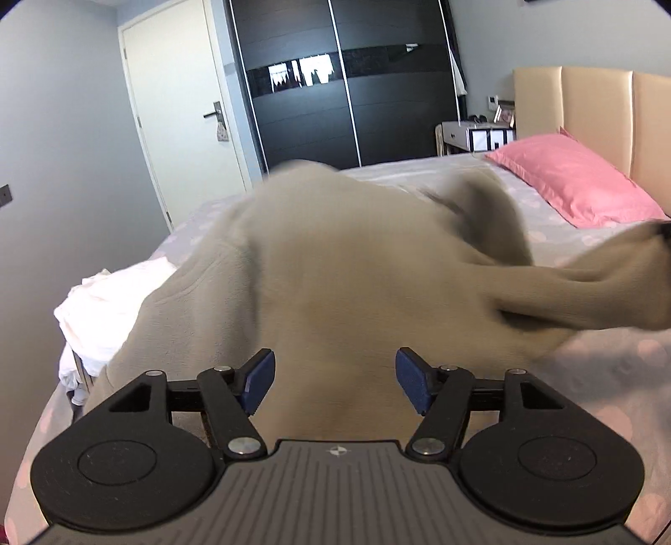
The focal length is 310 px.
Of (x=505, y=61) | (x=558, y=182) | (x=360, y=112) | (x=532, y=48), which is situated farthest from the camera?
(x=360, y=112)

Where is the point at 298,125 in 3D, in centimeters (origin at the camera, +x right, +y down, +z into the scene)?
(-30.2, -120.7, 221.1)

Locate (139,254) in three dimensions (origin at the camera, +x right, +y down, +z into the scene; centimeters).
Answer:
(-143.4, -18.7, 192.4)

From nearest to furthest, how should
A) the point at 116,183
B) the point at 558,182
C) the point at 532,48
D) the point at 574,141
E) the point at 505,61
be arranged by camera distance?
the point at 558,182 → the point at 574,141 → the point at 532,48 → the point at 505,61 → the point at 116,183

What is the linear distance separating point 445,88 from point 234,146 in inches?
68.86

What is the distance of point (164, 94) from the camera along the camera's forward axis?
185.1 centimetres

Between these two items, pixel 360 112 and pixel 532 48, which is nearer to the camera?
pixel 532 48

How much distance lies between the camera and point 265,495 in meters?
0.046

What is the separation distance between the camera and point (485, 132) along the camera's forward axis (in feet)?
5.228

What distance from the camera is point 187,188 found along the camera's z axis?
7.561 ft

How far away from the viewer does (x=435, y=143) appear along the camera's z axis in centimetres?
231.0

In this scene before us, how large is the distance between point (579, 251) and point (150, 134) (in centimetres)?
277.6

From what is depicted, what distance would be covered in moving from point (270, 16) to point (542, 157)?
214.8cm

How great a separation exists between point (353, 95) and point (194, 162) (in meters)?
1.364

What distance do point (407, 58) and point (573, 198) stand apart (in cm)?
191.2

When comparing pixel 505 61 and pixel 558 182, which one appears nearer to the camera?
pixel 558 182

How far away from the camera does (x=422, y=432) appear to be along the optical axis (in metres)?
0.066

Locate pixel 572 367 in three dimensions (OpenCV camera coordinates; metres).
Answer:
(0.296, 0.109, 0.300)

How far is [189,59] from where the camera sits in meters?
1.742

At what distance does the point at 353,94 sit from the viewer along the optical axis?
82.56 inches

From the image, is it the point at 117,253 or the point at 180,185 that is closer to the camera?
the point at 117,253

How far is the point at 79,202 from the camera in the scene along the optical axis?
4.349 feet

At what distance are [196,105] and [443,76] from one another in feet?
6.461
